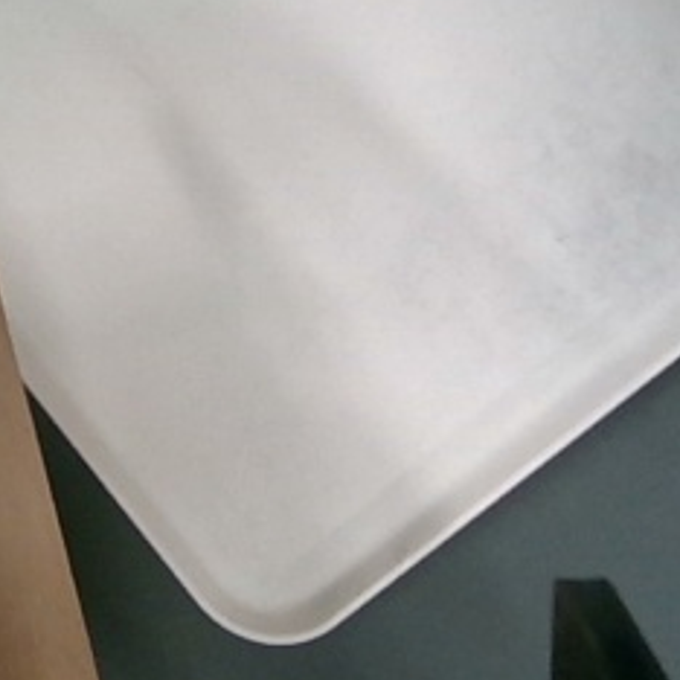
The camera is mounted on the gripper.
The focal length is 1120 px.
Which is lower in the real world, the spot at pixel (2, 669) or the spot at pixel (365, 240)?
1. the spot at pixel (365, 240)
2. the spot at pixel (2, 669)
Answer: 1
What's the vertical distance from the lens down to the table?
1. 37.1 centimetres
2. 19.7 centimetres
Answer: 1
